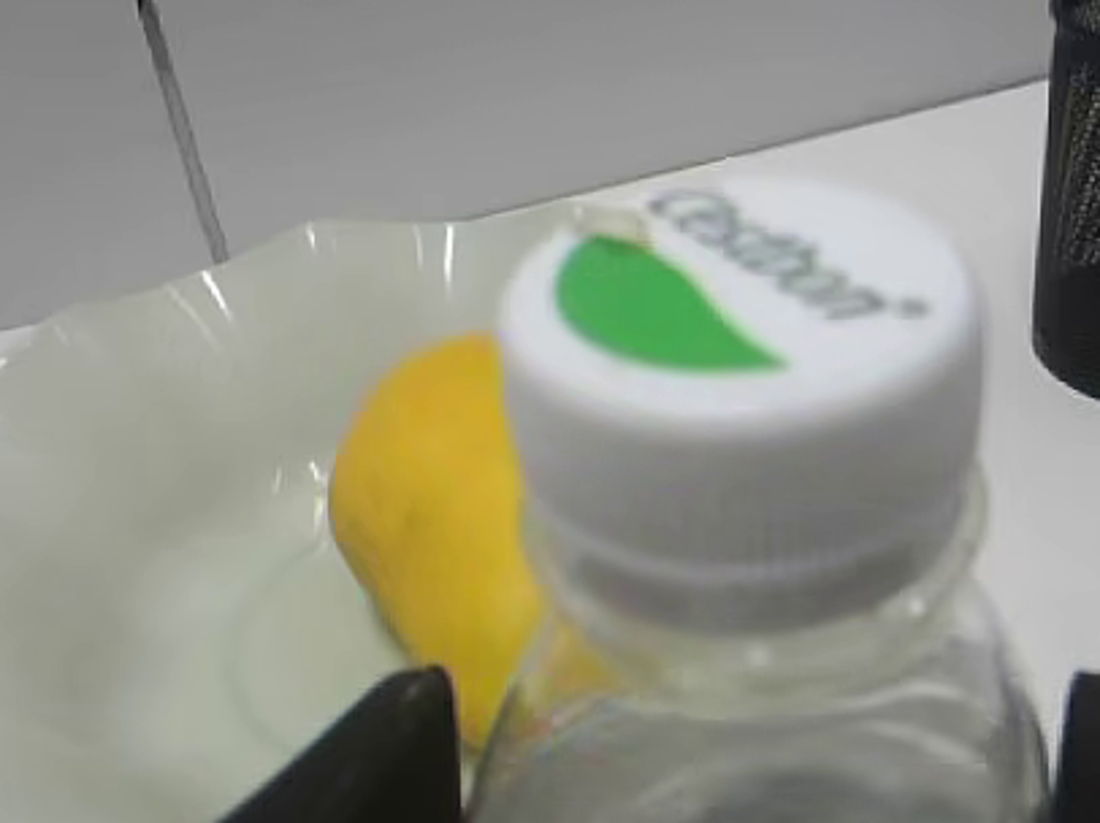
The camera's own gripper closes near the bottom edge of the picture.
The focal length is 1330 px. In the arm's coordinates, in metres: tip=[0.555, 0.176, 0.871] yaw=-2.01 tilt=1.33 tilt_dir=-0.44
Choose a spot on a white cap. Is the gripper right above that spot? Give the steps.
White cap: at (741, 353)
Where the gripper would land: (756, 805)
Gap right in the image ≈ 0.000 m
Gap up in the image ≈ -0.012 m, ignoring height (the point only appears above the landing spot because of the viewpoint)
Image right, in the arm's axes = (cos(yaw), sin(yaw)) = (cos(-2.01), sin(-2.01)) = (-0.425, -0.905)
Image up, in the arm's axes = (-sin(yaw), cos(yaw)) = (0.905, -0.425)
Move = gap right × image right + gap up × image up = 0.000 × (-0.425, -0.905) + (-0.012) × (0.905, -0.425) = (-0.011, 0.005) m
Target = tip + move = (0.555, 0.176) + (-0.011, 0.005) = (0.544, 0.181) m
Distance to move = √((-0.011)² + 0.005²) = 0.012 m
Lined up (within 0.02 m)? 0.012 < 0.02, so yes
